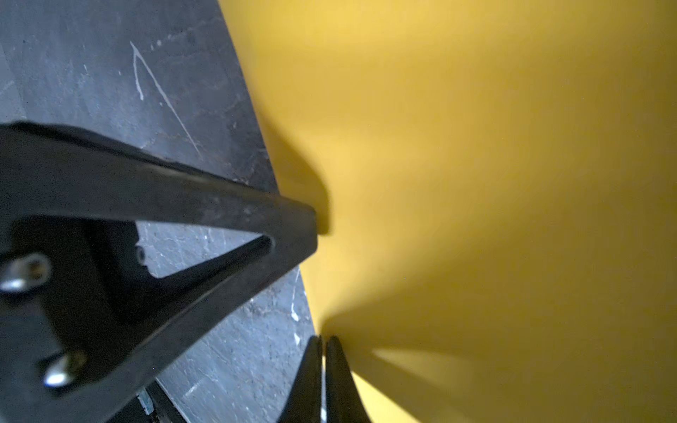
What's the distance to the spot at (110, 97) from the camera position? Answer in a sentence.
The camera is 0.150 metres from the spot at (110, 97).
What's nearer the camera in this picture, the spot at (151, 125) or the spot at (270, 181)? Tell me briefly.
The spot at (270, 181), it seems.
Let me check the distance from the spot at (274, 201) to the spot at (270, 181). Tell me briefly.
Straight line: 0.026 metres.
which one closer to camera, the spot at (274, 201) or the spot at (219, 365)? Answer in a sentence.
It looks like the spot at (274, 201) is nearer.
